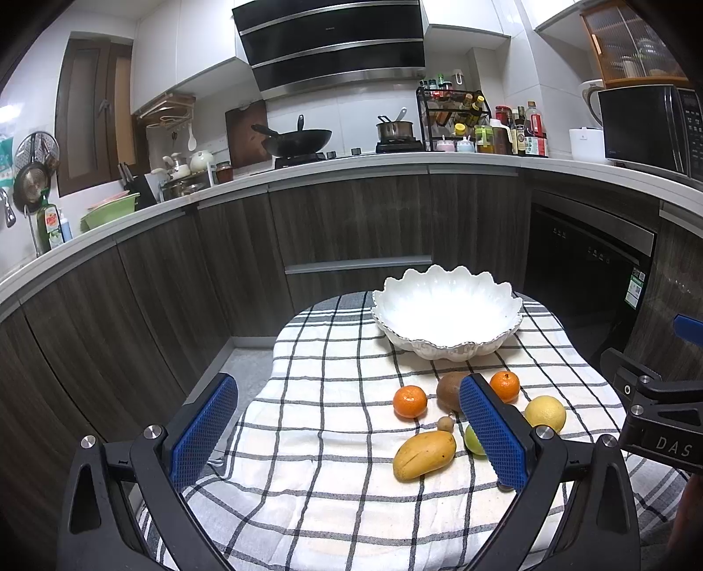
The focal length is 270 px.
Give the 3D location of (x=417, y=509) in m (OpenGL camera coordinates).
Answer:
(0.072, -0.219, -0.211)

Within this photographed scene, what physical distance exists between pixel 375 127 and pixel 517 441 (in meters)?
1.536

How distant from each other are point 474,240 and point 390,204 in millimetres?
351

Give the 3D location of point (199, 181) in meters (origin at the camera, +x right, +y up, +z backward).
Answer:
(-0.867, 0.680, -1.296)

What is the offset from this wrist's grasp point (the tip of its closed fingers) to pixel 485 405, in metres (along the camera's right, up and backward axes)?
(0.050, -0.004, 0.047)

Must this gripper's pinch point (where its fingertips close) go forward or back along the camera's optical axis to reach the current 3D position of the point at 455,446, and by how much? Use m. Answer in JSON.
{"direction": "forward", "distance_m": 0.126}

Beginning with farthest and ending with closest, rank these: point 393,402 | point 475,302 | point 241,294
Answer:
point 241,294 → point 475,302 → point 393,402

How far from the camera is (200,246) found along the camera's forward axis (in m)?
1.061

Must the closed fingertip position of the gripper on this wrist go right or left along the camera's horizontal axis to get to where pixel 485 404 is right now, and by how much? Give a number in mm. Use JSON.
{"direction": "right", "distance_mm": 50}

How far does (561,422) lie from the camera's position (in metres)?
0.220

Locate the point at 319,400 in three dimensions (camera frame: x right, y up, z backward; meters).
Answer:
(-0.044, -0.151, -0.380)

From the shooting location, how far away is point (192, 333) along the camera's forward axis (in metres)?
0.997

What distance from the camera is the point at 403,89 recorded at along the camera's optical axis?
111.6 cm

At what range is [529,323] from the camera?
465mm

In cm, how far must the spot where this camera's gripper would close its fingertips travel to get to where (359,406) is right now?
26.1

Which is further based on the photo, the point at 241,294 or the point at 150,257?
the point at 241,294

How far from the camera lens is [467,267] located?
991mm

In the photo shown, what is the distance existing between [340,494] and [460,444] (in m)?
0.155

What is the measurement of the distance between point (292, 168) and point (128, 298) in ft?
2.348

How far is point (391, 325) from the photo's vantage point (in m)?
0.497

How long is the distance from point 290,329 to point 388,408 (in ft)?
0.963

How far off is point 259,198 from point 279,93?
76.5 centimetres

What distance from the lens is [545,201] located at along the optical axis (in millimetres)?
690

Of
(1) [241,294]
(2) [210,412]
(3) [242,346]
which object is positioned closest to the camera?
(2) [210,412]

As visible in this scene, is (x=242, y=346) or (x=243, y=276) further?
(x=242, y=346)

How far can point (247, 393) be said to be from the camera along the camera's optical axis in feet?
3.447

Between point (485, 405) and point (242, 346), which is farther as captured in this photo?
point (242, 346)
